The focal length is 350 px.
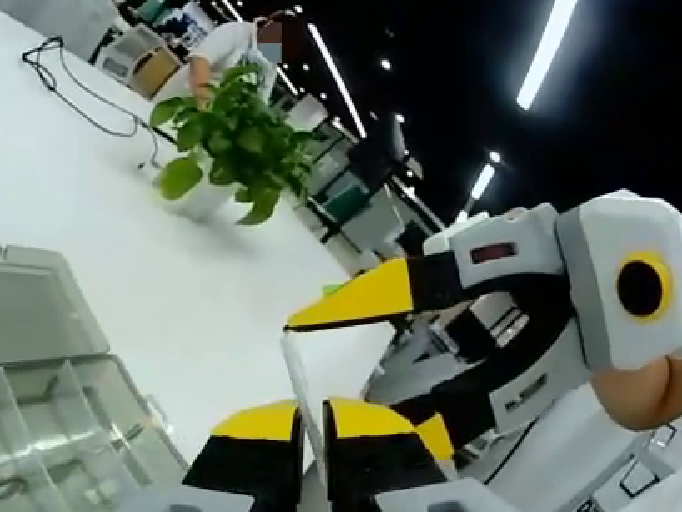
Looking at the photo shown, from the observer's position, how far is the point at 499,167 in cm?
434.5

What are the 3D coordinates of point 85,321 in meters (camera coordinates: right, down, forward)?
(-0.208, 0.056, 0.229)

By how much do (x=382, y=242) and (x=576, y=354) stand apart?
5.65m

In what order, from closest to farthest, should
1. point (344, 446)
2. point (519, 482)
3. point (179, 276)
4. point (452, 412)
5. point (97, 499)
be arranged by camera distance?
point (344, 446) → point (452, 412) → point (97, 499) → point (179, 276) → point (519, 482)

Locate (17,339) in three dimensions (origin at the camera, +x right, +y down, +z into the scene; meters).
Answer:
(-0.220, 0.061, 0.159)

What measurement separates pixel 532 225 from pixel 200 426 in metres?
0.33

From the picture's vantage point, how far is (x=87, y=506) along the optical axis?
139 millimetres

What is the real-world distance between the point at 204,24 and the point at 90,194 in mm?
5411

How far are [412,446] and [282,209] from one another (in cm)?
164.3

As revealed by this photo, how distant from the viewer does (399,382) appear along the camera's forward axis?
141.3 cm

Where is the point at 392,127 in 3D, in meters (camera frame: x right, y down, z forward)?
(0.381, -0.912, 2.374)

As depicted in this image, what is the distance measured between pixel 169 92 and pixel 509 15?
281.8 centimetres

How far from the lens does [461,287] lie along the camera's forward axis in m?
0.13

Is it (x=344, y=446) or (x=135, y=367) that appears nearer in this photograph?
(x=344, y=446)

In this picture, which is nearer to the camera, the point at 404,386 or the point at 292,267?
the point at 292,267

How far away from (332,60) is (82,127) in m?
5.34

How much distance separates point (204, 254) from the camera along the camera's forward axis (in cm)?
60.2

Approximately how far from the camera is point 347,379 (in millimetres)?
725

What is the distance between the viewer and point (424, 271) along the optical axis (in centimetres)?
13.0

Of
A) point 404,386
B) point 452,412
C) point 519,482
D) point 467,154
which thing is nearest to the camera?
point 452,412

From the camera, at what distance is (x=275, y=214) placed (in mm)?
1454

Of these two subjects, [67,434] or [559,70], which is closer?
[67,434]

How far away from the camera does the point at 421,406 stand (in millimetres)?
128
